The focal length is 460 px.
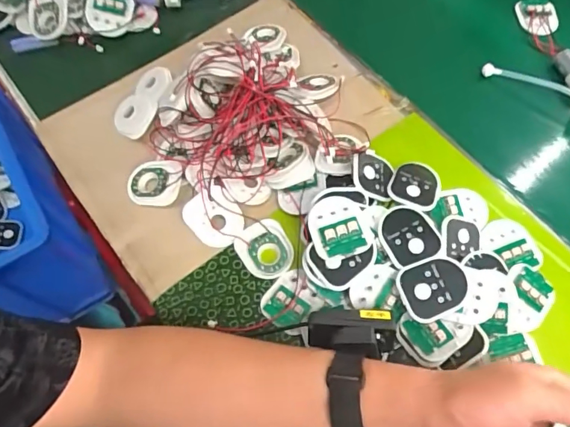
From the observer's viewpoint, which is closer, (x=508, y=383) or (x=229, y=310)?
(x=508, y=383)

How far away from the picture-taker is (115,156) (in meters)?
0.513

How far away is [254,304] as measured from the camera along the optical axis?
429mm

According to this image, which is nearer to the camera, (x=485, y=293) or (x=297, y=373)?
(x=297, y=373)

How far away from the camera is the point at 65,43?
59.5cm

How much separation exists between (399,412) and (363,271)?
0.122 metres

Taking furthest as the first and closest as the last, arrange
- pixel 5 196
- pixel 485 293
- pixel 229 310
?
1. pixel 5 196
2. pixel 229 310
3. pixel 485 293

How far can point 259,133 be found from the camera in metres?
0.433

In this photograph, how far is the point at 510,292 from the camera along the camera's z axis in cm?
38.9

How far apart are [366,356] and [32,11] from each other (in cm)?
58.1

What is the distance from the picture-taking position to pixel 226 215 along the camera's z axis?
459mm

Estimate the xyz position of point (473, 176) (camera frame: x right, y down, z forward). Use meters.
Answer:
(0.203, -0.040, 0.479)

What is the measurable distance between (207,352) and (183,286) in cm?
9.9

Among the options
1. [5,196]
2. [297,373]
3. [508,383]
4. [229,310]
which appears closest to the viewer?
[508,383]

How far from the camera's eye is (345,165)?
0.462 meters

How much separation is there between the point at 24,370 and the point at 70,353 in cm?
3.3

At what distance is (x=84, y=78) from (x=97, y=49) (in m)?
0.041

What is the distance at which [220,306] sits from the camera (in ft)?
1.419

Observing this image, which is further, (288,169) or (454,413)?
(288,169)

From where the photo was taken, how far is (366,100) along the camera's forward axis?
52.3 cm

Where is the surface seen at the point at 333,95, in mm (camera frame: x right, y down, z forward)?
(53, -127, 488)

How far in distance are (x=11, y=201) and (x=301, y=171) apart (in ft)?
2.129

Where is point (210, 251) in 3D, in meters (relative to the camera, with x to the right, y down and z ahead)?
(-0.073, 0.038, 0.458)
